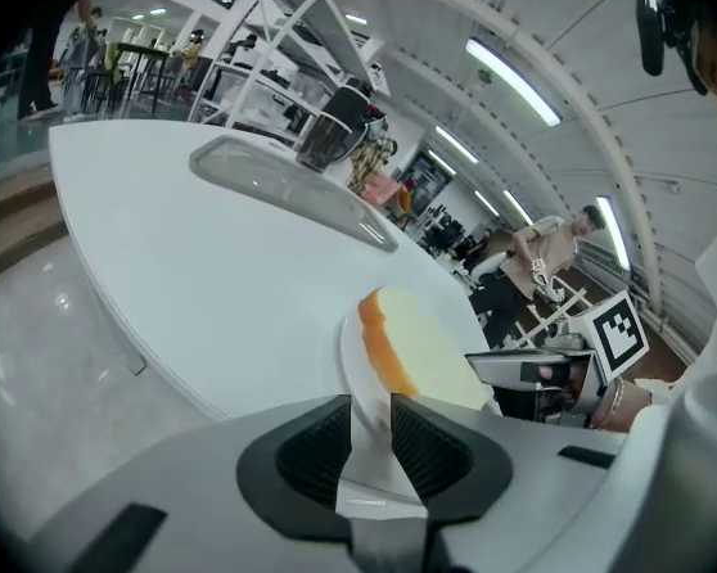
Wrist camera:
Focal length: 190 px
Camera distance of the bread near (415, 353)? 12.9 centimeters
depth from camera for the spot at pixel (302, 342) 12.7 centimeters
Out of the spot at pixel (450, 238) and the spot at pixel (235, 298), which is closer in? the spot at pixel (235, 298)
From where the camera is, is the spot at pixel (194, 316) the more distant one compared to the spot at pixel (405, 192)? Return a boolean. false
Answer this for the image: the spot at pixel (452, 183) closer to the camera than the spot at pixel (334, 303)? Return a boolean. false
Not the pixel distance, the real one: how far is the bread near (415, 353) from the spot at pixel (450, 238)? 516.6 centimeters
